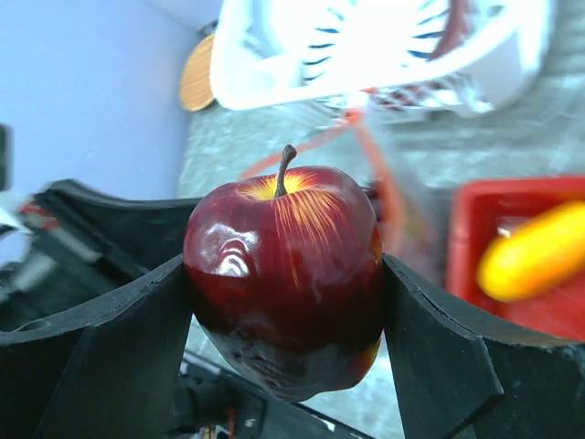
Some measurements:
Estimate the distance that separates the spot at column 380, row 108 and the spot at column 375, row 411.
A) 25.6 centimetres B) 36.6 centimetres C) 52.3 centimetres
B)
The spot at column 163, row 118 is how far from the camera?
A) 82.0 centimetres B) 147.9 centimetres C) 266.7 centimetres D) 45.4 centimetres
A)
Is the spot at column 90, row 336 located more distant from the camera compared to the spot at column 380, row 108?
A) Yes B) No
B)
When you look at this photo, can you tell me which of the two, the spot at column 375, row 411 or the spot at column 395, row 283, is positioned farther away from the camera that took it?
A) the spot at column 375, row 411 B) the spot at column 395, row 283
A)
distance from the spot at column 90, row 336 to the spot at column 508, row 48?
A) 18.2 centimetres B) 36.1 centimetres C) 9.2 centimetres D) 4.6 centimetres
B)
What's the camera's distance to the spot at column 508, row 48?
A) 59.8 centimetres B) 30.3 centimetres
B)
Would the spot at column 419, row 26 be more than 20 centimetres from the camera in this shot?
A) Yes B) No
A)
